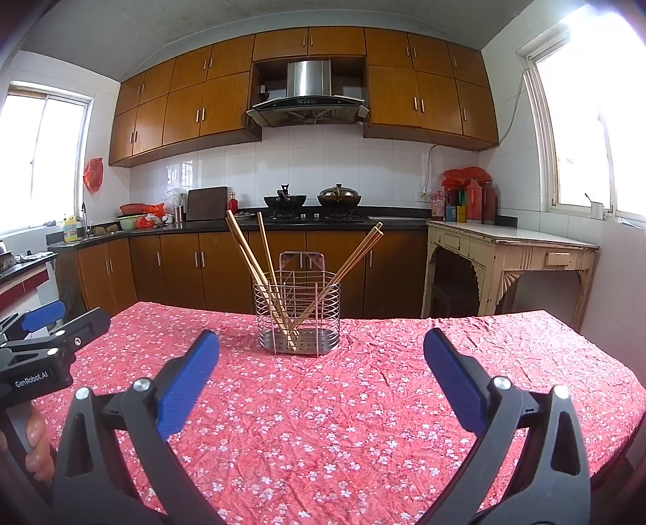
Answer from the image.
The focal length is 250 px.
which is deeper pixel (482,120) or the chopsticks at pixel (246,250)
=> Pixel (482,120).
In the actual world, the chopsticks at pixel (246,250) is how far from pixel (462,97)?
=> Roughly 2.05 metres.
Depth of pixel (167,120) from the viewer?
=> Roughly 1.54 metres.
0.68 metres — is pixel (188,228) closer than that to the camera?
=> No.
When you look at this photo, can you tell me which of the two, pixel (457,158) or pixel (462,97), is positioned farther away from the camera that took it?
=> Pixel (457,158).
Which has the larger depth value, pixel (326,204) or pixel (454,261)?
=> Pixel (326,204).
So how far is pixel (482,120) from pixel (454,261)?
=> Roughly 1.22 metres.
